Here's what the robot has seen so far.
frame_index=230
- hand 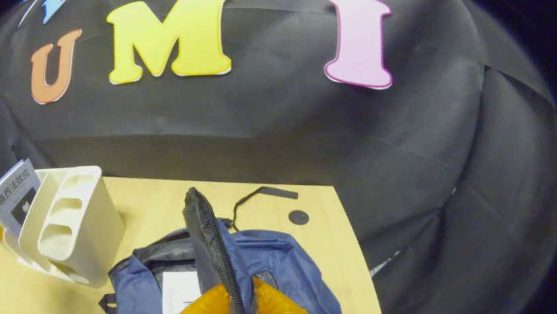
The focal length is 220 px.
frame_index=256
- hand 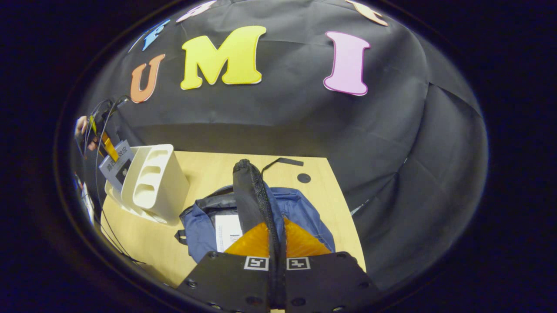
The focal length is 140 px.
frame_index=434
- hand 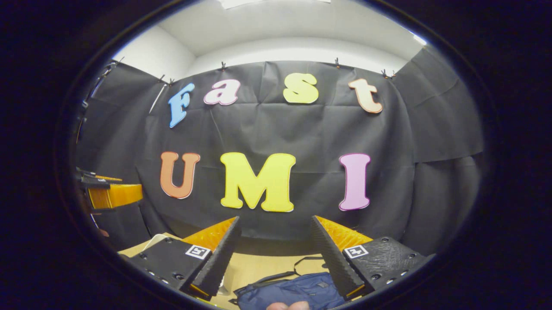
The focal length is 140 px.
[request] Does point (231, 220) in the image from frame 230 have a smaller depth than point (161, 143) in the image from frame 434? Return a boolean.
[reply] True
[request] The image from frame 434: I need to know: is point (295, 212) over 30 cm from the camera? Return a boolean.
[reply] True
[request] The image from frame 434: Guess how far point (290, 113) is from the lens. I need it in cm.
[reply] 65.1 cm
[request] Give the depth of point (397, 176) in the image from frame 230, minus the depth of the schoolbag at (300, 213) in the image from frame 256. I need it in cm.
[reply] 23.3 cm
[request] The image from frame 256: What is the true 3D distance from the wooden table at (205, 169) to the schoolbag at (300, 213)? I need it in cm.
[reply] 45.7 cm
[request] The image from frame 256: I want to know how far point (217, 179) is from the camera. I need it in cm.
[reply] 54.4 cm
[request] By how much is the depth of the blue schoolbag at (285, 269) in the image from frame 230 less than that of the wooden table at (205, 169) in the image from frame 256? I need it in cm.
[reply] 23.1 cm
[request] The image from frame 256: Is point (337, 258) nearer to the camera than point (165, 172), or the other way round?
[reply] Point (337, 258)
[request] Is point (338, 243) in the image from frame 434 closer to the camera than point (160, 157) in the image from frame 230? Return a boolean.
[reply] True
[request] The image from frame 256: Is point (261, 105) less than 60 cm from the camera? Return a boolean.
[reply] True
